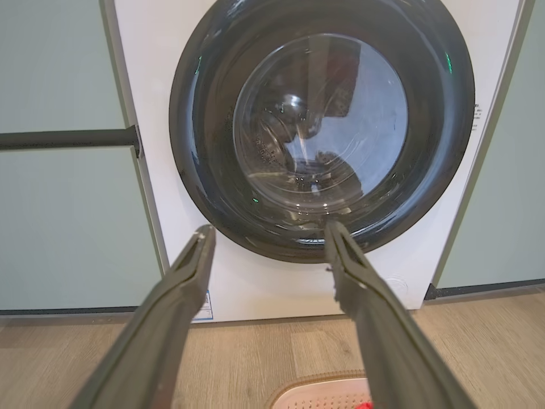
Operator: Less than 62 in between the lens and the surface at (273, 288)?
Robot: Yes.
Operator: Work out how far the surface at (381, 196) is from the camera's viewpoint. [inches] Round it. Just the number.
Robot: 20
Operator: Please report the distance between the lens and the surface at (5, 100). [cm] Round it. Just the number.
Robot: 42
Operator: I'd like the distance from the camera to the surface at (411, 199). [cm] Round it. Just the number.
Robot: 51
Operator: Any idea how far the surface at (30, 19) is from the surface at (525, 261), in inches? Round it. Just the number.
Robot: 45
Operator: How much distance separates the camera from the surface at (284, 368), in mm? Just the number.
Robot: 620
